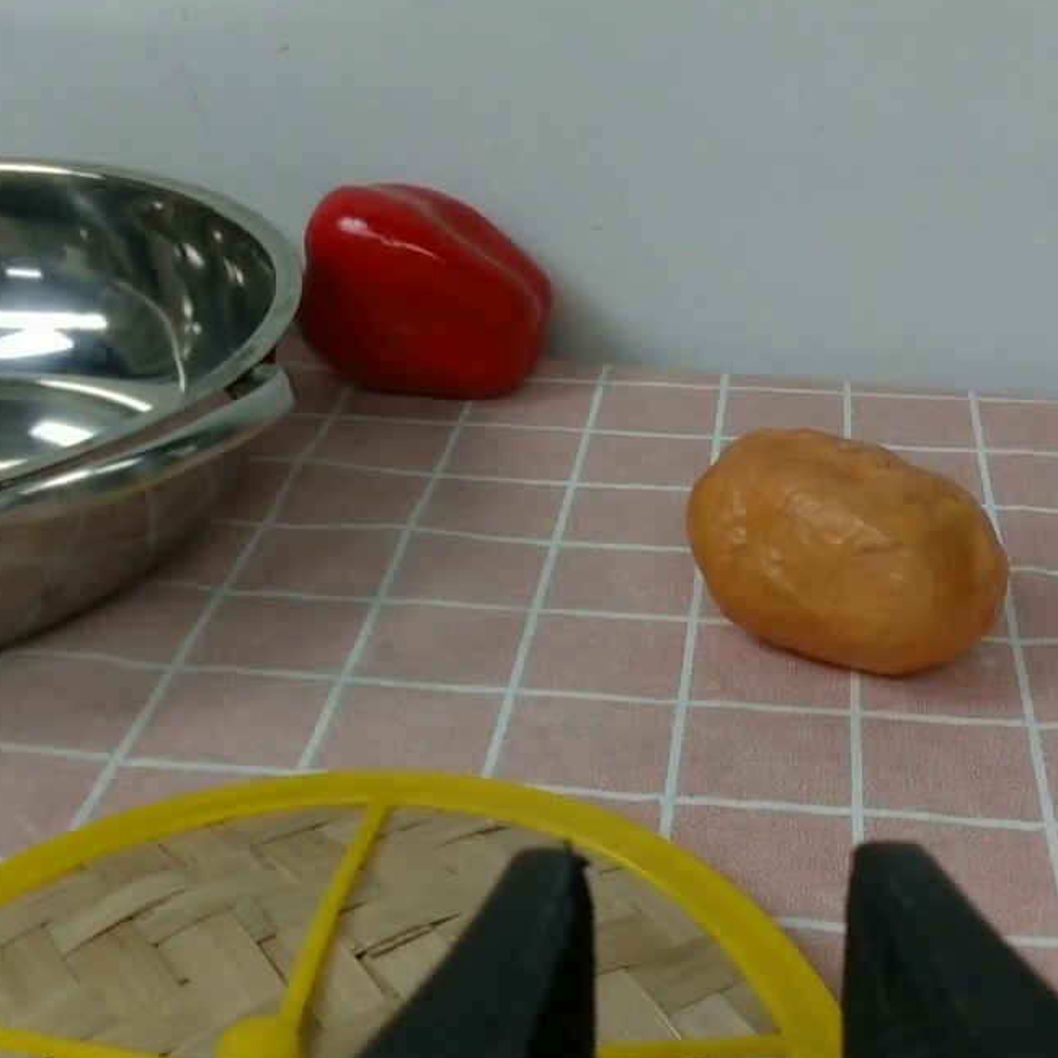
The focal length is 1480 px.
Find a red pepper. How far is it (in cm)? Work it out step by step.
Location: (426, 296)
Opposite edges: (414, 394), (437, 193)
Size in the image = √((437 − 414)² + (394 − 193)²) = 202 px
Actual size ≈ 6.9 cm
Depth = focal length × actual size ÷ size in the image = 1480 × 6.9 ÷ 202 = 50.6 cm
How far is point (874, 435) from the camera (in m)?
0.514
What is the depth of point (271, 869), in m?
0.315
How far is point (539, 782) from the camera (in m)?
0.356
